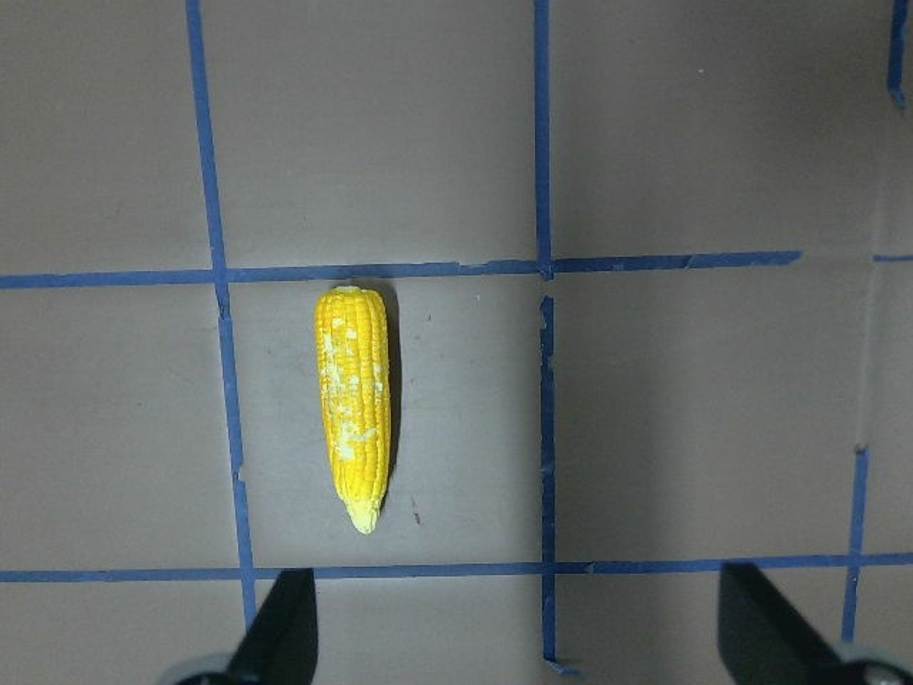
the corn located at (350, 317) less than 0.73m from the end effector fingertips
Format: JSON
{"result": true}
